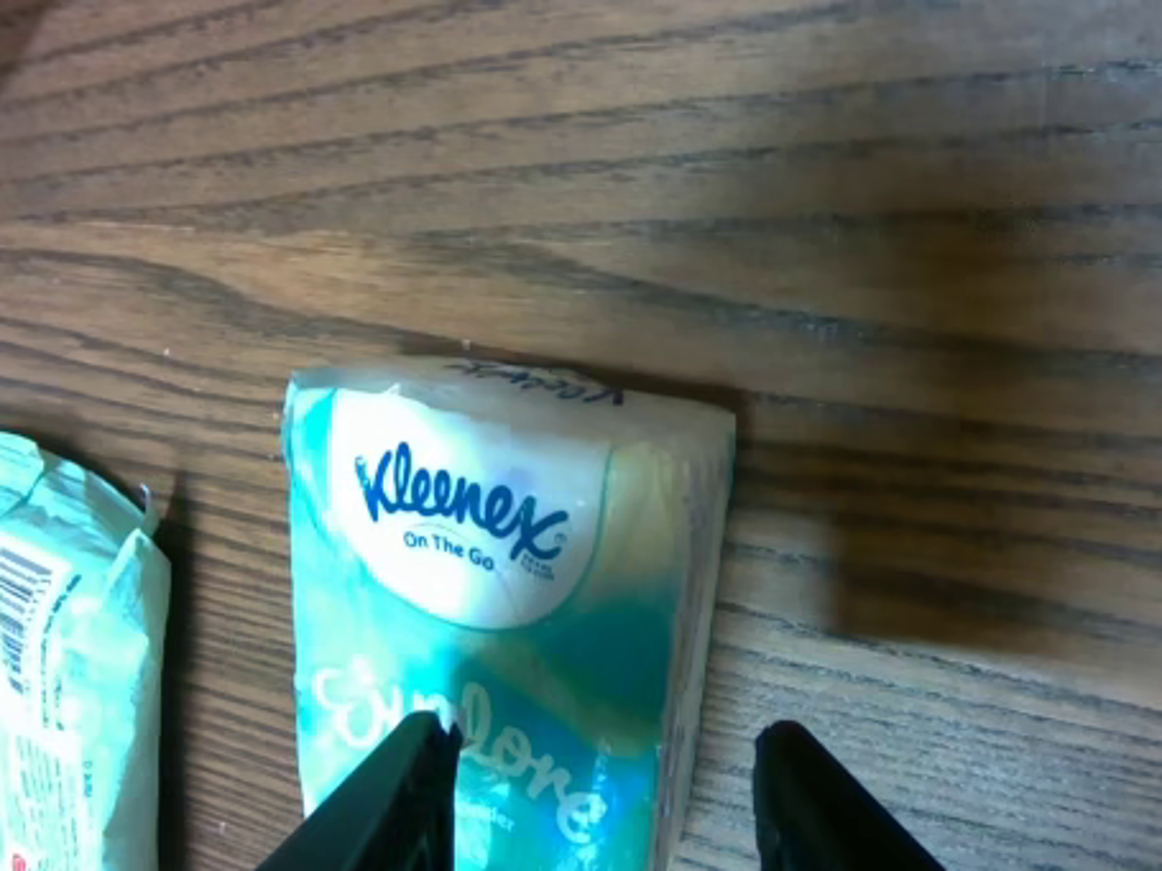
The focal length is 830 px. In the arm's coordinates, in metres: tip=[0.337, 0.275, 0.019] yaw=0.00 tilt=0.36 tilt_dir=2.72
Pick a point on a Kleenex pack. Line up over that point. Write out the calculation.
Kleenex pack: pixel (512, 489)
Spot straight below the gripper: (624, 759)
Gap right in the picture ≈ -0.011 m
Gap up in the picture ≈ 0.032 m
Picture right, in the arm's axes = (cos(yaw), sin(yaw)) = (cos(0.00), sin(0.00)) = (1.000, 0.000)
Picture up, in the arm's axes = (-sin(yaw), cos(yaw)) = (0.000, 1.000)
Move = gap right × picture right + gap up × picture up = -0.011 × (1.000, 0.000) + 0.032 × (0.000, 1.000) = (-0.011, 0.032) m
New position = tip + move = (0.337, 0.275) + (-0.011, 0.032) = (0.326, 0.307) m
Length of the move = √((-0.011)² + 0.032²) = 0.034 m
Lined up before moving (within 0.02 m)? 0.034 ≥ 0.02, so no
